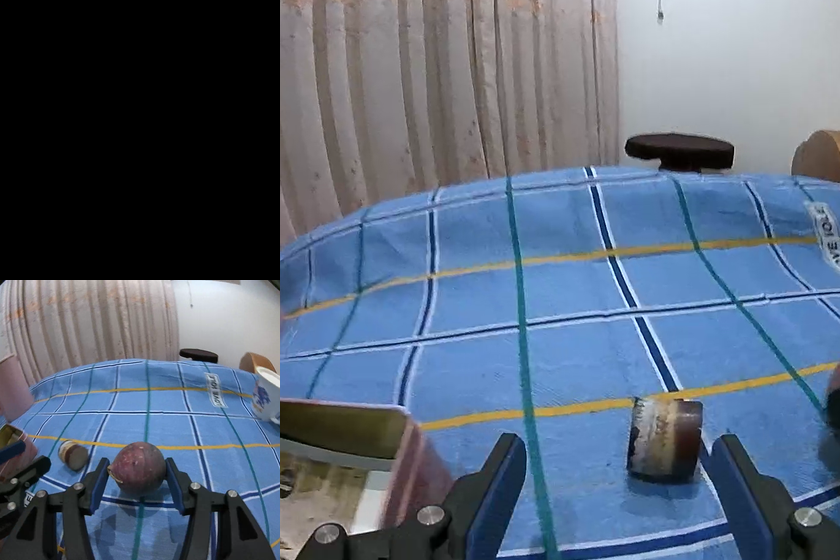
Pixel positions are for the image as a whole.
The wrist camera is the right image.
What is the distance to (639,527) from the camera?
0.124 m

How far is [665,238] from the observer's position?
0.323 metres

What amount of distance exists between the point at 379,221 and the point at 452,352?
190mm

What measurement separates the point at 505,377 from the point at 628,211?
19.2 centimetres

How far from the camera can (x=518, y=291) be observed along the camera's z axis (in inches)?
11.42

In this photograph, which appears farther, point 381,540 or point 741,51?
point 741,51

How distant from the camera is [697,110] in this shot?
7.194 feet

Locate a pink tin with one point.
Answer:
[300, 474]

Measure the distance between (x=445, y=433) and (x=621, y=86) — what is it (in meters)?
2.580

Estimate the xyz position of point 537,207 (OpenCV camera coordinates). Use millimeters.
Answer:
(-21, -67, 339)

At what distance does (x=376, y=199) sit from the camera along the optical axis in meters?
1.105

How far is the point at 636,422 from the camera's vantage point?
14.0 centimetres

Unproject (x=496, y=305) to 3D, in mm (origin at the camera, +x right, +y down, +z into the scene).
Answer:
(-48, 18, 278)

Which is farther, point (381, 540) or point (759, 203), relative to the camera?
point (759, 203)

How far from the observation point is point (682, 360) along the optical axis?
0.207m

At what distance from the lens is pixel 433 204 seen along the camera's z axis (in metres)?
0.351

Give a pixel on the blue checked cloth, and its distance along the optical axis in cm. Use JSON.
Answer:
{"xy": [551, 302], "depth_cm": 27.4}

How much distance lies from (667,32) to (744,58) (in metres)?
0.513

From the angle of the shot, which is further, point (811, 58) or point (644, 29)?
point (644, 29)
